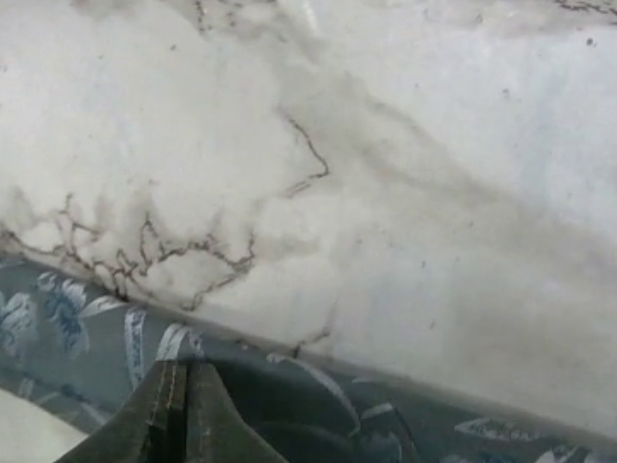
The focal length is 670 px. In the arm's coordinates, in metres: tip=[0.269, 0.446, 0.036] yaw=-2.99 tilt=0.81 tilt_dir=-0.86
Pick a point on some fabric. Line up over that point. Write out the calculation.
Fabric: pixel (7, 322)
Going straight down, the gripper lands at: (221, 361)
Offset right in the image ~ -0.059 m
Offset up in the image ~ 0.006 m
Image right, in the arm's axes = (cos(yaw), sin(yaw)) = (cos(-2.99), sin(-2.99)) = (-0.989, -0.151)
Image up, in the arm's axes = (-sin(yaw), cos(yaw)) = (0.151, -0.989)
Move = offset right * image right + offset up * image up = -0.059 * (-0.989, -0.151) + 0.006 * (0.151, -0.989) = (0.059, 0.003) m
Target = tip + move = (0.269, 0.446) + (0.059, 0.003) = (0.328, 0.449) m
Length of the move = sqrt(0.059**2 + 0.003**2) = 0.059 m
Lined up to begin with (within 0.02 m)? 0.059 >= 0.02, so no
